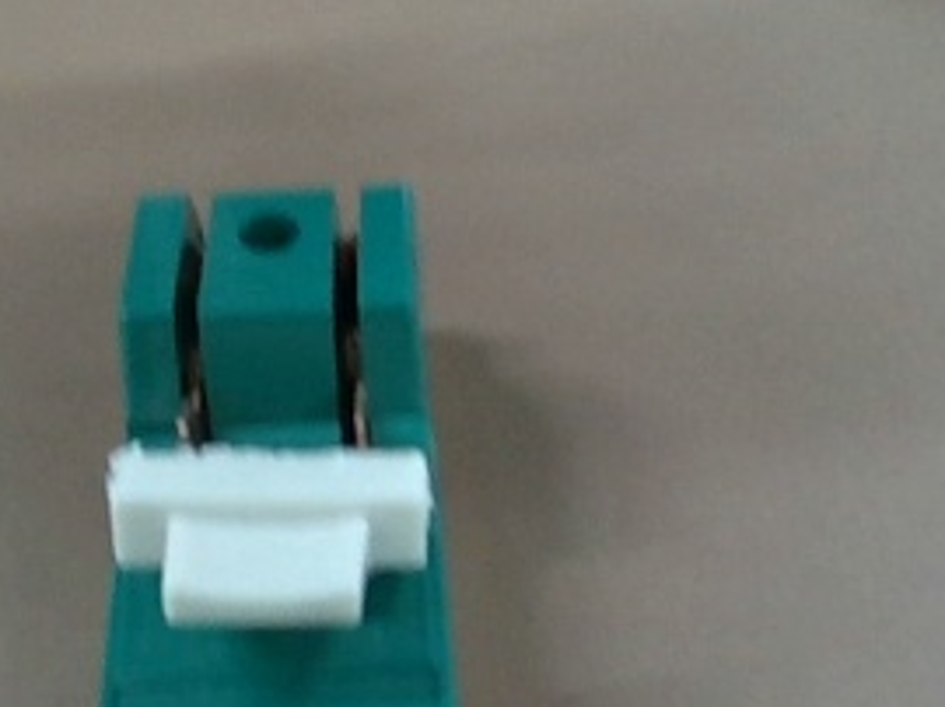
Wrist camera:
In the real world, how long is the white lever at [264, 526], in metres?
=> 0.037 m
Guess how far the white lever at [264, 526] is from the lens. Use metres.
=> 0.158 m
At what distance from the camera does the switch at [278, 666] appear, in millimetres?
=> 165 mm
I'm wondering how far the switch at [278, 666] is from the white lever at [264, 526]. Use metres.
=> 0.018 m
